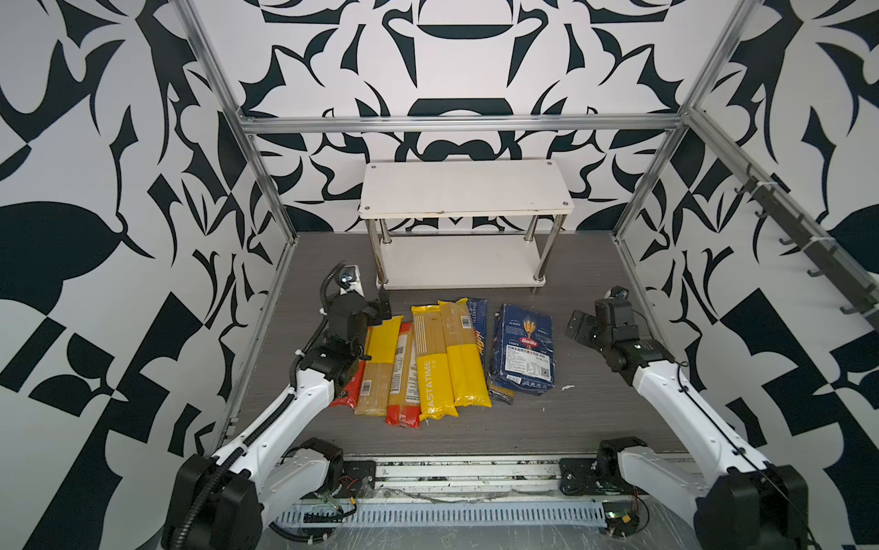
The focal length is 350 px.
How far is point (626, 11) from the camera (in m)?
0.771
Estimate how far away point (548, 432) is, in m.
0.824
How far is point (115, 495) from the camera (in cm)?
58.9
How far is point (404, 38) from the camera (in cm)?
81.0
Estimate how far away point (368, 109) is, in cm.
93.8
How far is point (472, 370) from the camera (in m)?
0.858
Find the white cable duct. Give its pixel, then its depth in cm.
(283, 517), 71.0 cm
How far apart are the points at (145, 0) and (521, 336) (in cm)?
105.5
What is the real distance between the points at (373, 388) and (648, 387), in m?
0.589
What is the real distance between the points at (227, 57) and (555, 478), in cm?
124.0
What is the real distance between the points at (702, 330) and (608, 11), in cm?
79.9
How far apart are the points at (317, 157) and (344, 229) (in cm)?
29.7
